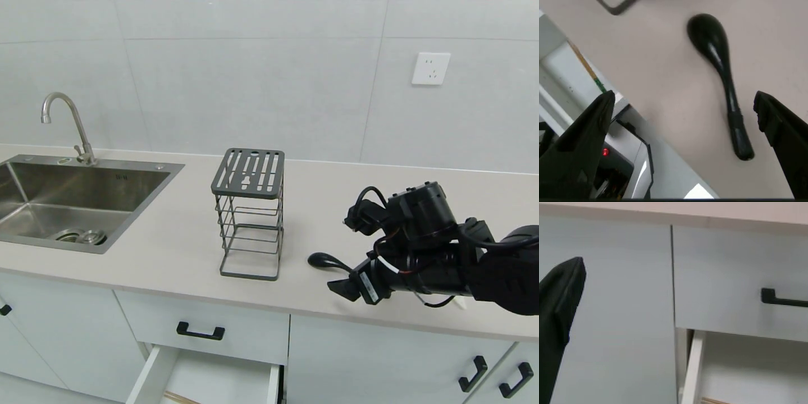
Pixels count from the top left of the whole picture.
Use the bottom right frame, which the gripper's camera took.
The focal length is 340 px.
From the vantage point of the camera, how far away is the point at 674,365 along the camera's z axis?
0.665 meters

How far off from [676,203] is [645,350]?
12.21 inches

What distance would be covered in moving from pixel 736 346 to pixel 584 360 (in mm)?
328

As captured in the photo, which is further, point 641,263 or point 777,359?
point 777,359

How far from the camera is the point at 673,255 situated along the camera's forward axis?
482mm

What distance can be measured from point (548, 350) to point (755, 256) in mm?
395

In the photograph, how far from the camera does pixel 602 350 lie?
0.670 meters

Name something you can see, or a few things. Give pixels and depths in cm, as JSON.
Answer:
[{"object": "white drawer", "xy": [690, 381], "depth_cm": 56.2}]

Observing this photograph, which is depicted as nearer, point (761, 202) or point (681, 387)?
point (761, 202)

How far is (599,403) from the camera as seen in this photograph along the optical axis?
2.700 feet

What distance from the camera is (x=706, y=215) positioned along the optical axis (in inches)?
16.21

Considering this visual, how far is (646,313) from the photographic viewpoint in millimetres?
574

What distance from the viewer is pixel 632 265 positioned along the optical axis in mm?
505

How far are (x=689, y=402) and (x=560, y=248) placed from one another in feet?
1.009

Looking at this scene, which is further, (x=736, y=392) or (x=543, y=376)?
(x=736, y=392)

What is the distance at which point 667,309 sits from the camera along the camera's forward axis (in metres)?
0.560

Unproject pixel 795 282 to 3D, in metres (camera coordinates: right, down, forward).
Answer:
(0.176, -0.029, 0.479)

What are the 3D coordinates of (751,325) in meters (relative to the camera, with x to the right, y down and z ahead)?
(0.129, 0.036, 0.554)
